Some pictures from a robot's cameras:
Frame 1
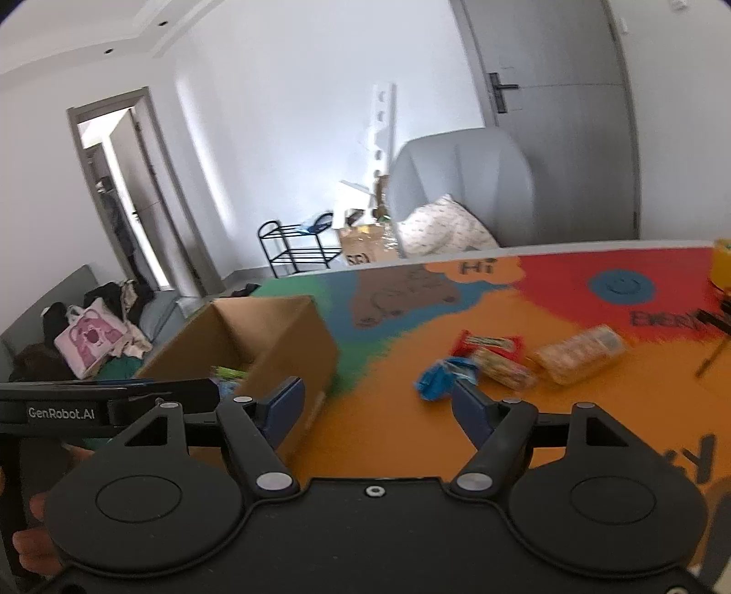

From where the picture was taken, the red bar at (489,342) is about 12.9 inches away.
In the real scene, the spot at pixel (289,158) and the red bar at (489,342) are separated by 89.1 inches, point to point.
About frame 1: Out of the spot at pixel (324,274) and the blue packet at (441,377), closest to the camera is the blue packet at (441,377).
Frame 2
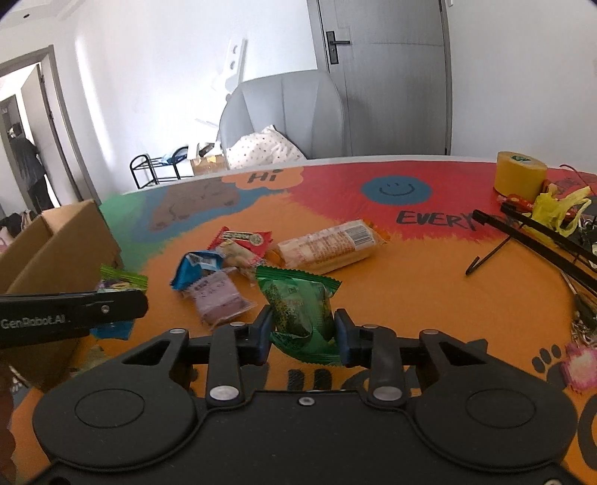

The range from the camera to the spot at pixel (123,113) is 75.3 inches.
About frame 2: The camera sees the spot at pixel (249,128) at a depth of 38.9 inches.
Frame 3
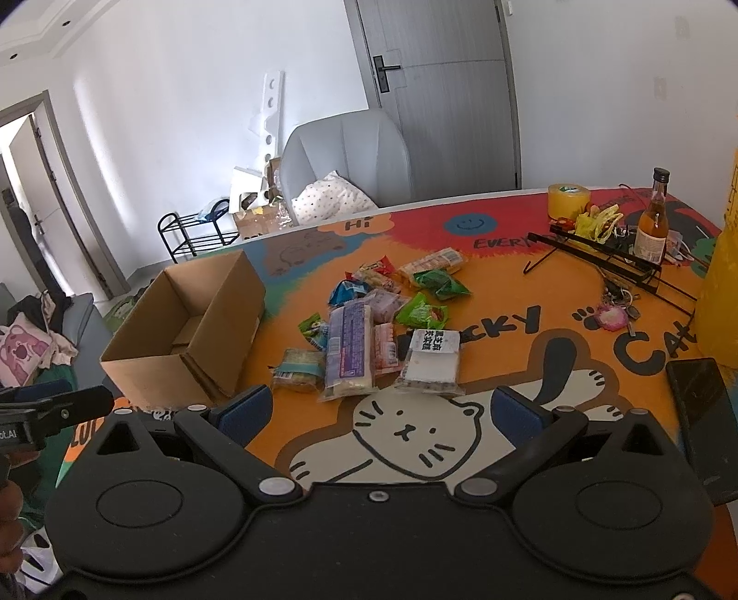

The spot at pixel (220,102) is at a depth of 70.2 inches.
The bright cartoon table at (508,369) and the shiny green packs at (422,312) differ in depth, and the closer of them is the bright cartoon table.
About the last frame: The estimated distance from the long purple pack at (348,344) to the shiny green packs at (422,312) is 3.7 inches.
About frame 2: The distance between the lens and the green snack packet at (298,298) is 5.2 inches.
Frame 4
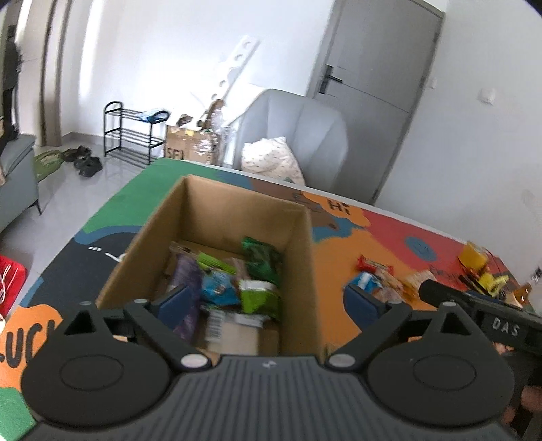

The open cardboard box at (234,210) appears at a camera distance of 12.2 inches.
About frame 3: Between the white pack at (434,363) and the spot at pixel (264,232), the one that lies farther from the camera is the spot at pixel (264,232).
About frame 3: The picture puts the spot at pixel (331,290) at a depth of 20.2 inches.
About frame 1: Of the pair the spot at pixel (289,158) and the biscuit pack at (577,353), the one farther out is the spot at pixel (289,158).
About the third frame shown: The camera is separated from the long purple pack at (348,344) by 14.2 inches.
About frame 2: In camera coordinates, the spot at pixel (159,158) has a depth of 83.7 inches.
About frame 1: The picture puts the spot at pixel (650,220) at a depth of 53.1 inches.
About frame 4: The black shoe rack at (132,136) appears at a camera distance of 79.7 inches.
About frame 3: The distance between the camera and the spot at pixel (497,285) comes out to 17.5 inches.
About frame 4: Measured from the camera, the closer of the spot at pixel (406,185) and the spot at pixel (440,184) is the spot at pixel (440,184).
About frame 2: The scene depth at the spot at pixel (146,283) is 7.0 inches.
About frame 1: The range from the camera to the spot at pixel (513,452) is 2.6 inches.
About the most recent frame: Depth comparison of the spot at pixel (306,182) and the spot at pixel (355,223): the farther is the spot at pixel (306,182).
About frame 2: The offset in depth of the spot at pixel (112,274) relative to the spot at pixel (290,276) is 1.3 inches.
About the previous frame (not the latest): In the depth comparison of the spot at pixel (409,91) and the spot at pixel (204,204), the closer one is the spot at pixel (409,91).
